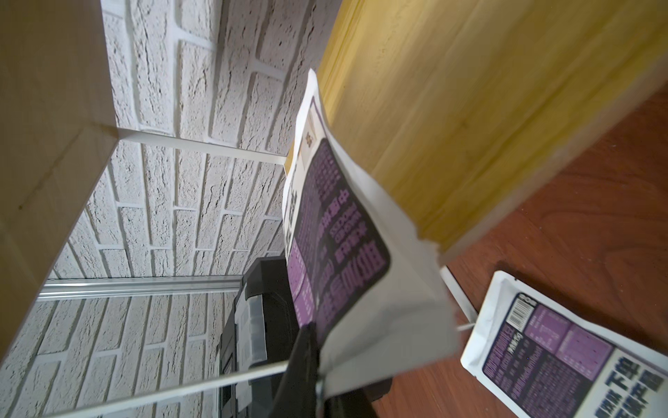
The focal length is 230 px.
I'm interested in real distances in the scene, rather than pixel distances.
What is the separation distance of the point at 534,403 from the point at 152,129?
0.51 metres

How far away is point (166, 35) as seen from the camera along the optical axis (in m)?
0.28

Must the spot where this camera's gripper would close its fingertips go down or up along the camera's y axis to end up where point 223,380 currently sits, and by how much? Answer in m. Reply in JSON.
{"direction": "down", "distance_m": 0.037}

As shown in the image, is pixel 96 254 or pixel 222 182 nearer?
pixel 222 182

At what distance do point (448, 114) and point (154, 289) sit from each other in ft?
2.60

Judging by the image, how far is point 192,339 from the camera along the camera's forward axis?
0.63 m

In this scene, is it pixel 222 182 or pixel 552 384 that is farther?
pixel 222 182

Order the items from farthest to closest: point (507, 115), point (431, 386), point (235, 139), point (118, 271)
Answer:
point (118, 271) → point (235, 139) → point (431, 386) → point (507, 115)

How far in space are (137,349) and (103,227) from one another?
302 millimetres

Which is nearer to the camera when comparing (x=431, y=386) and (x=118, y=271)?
(x=431, y=386)

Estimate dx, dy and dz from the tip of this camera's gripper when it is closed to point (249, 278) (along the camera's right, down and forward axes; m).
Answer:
(-0.104, 0.046, 0.235)

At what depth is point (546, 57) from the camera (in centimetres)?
6.8

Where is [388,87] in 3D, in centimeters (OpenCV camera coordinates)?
(3.5, -5.9, 12.6)

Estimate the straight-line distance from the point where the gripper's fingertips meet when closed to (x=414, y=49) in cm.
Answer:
12.9

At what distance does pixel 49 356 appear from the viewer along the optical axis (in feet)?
1.65

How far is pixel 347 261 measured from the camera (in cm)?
7.8

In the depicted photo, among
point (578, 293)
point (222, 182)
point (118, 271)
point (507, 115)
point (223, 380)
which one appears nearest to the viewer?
point (507, 115)

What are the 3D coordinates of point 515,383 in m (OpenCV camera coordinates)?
(0.156, 0.134, 0.188)

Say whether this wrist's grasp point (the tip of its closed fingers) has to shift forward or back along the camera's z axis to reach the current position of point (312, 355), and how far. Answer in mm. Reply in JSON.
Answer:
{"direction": "back", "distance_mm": 19}

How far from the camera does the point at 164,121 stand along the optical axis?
347 millimetres

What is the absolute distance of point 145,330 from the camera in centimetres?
59.9

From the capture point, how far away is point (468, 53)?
0.291 feet

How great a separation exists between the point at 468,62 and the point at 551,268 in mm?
185

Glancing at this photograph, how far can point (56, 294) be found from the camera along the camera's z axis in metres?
0.55

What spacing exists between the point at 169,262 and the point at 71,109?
556mm

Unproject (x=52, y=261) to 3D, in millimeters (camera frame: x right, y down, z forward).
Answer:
(-175, 34, 151)

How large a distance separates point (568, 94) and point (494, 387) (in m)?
0.23
